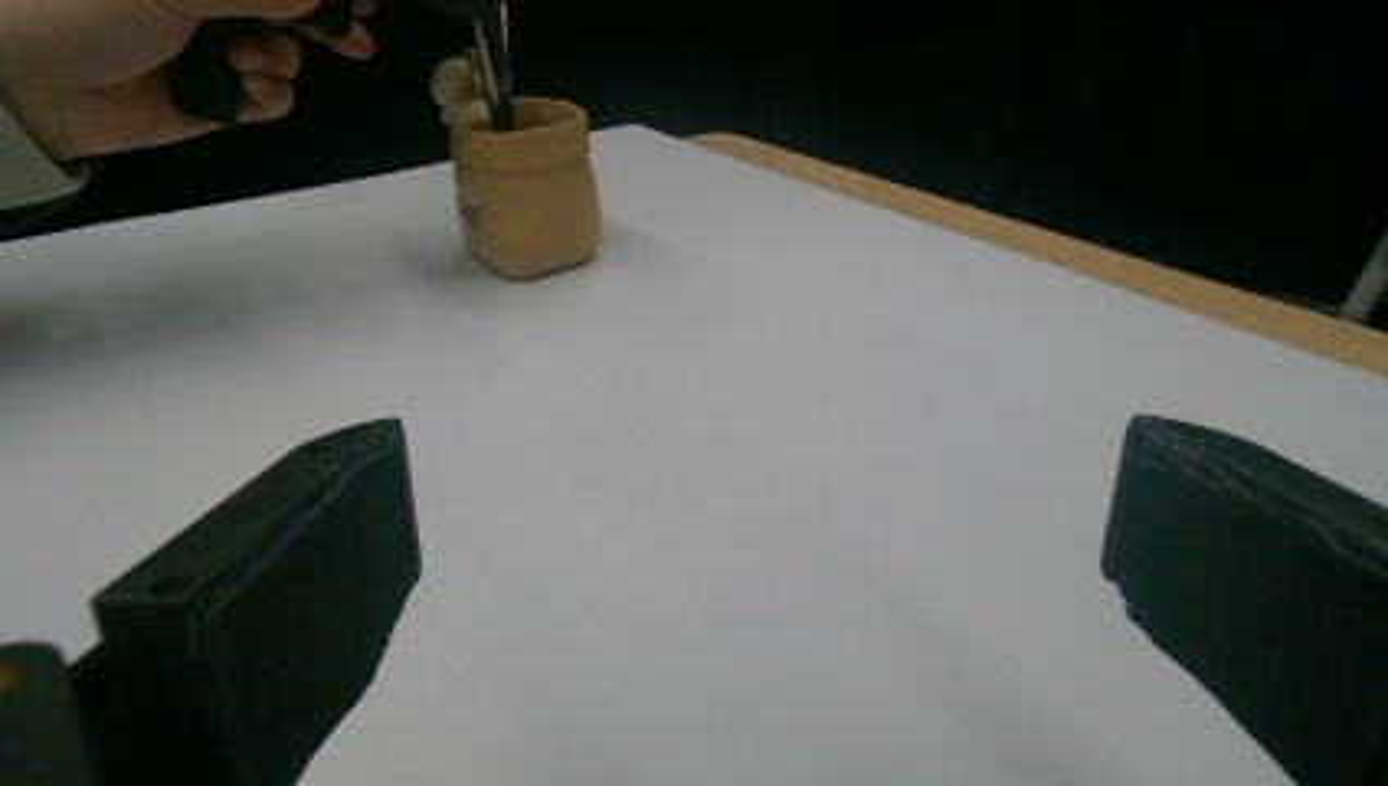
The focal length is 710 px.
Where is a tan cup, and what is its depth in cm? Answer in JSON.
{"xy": [522, 171], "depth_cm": 35.0}
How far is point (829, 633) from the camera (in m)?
0.194
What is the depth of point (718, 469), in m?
0.251
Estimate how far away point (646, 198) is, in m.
0.487
